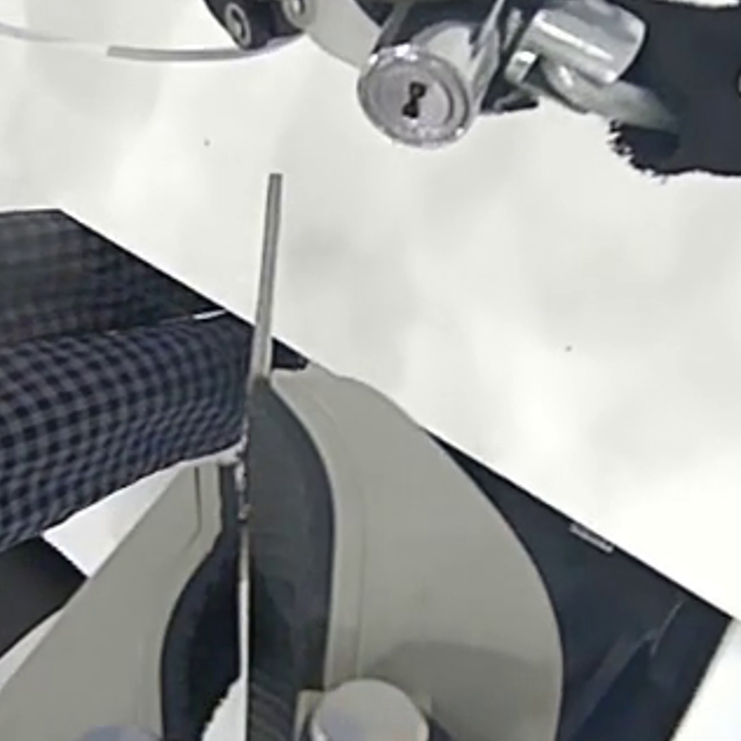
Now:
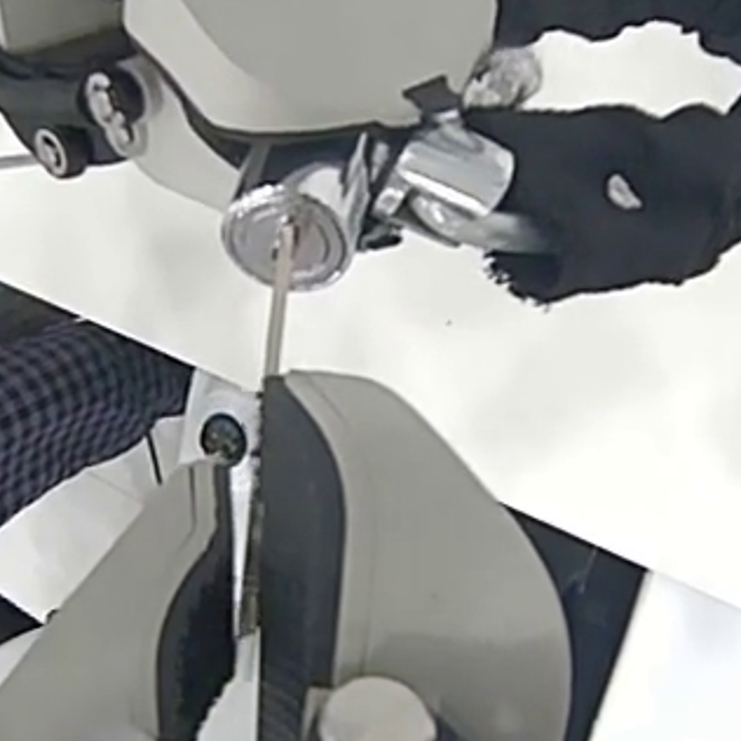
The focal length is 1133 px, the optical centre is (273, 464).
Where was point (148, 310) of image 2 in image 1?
[278, 297]
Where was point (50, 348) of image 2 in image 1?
[166, 340]
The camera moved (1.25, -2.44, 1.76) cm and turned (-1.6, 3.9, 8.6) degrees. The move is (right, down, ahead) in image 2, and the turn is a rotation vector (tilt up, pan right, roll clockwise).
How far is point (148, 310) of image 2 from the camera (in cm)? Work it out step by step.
Match in image 1: (278, 297)
Lens distortion: small
With the camera's turn undone = (278, 297) rotated by (1.6, -3.9, -8.6) degrees = (173, 271)
Disparity in y = 271 - 310 = -39 px
Pixels from centre = 271 - 464 = -193 px
Depth = (focal length × move down - pixels from centre × move ahead) / disparity = (1133 × (-2.44) - (-193) × 1.76) / (-39) = (-2764.52 - (-339.68)) / (-39) = -2424.84 / (-39) = 62.2 cm
